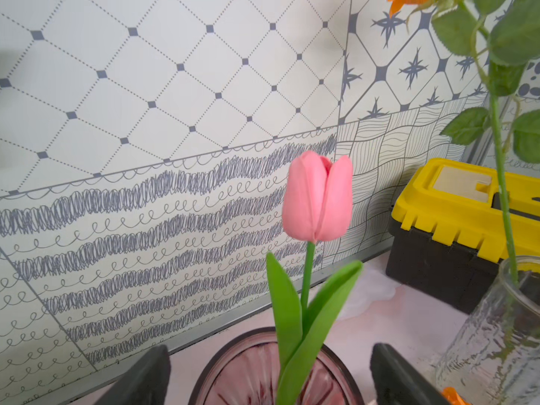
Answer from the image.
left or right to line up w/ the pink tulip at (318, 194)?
Right
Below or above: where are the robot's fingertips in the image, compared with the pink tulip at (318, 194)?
Below
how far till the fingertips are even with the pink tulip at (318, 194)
About 44 mm
